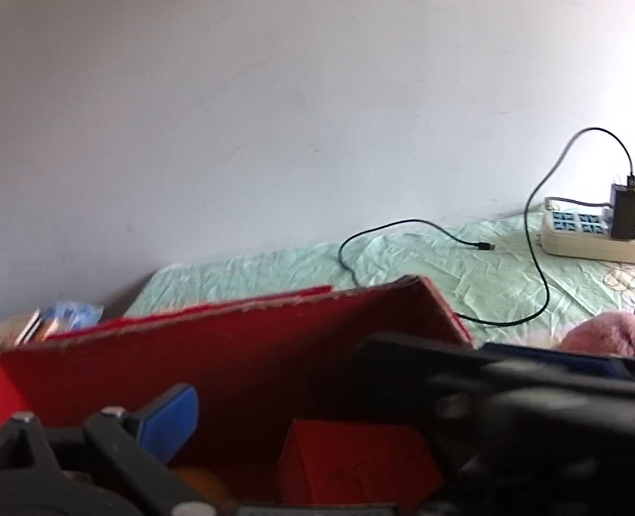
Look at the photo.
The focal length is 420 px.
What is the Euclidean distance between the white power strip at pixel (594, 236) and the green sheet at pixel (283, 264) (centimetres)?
roughly 43.4 cm
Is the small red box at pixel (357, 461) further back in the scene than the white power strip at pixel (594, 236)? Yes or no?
no
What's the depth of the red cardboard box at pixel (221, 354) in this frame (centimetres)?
roughly 23.6 cm
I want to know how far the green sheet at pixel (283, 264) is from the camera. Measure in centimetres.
roughly 59.7 cm
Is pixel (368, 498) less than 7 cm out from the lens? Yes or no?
no
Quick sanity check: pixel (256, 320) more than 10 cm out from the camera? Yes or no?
yes
